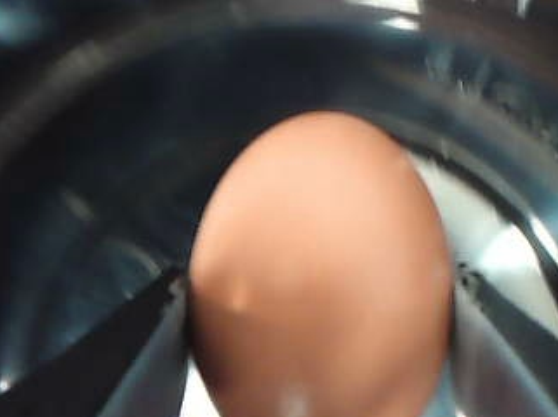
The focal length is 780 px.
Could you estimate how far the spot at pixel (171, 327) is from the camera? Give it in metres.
0.112 metres
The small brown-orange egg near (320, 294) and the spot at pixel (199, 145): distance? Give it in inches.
3.7 inches
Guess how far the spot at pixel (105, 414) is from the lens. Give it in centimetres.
9.0 centimetres
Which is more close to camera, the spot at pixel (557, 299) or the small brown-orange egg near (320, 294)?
the small brown-orange egg near (320, 294)
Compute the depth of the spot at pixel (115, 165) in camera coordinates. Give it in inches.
7.6 inches
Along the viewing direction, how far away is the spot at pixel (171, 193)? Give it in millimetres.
200 millimetres
